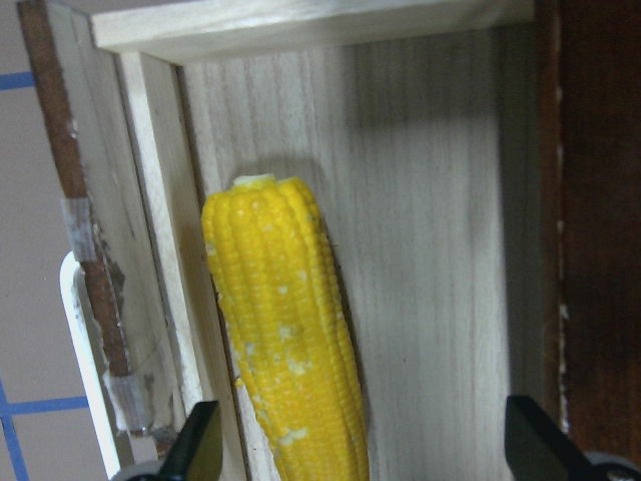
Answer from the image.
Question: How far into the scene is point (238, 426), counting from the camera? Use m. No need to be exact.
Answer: 0.24 m

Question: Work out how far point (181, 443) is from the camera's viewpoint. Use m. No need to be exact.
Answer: 0.12 m

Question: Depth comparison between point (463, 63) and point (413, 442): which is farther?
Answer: point (413, 442)

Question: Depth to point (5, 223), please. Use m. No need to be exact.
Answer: 0.33 m

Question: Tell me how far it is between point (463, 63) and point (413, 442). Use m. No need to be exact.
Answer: 0.19 m

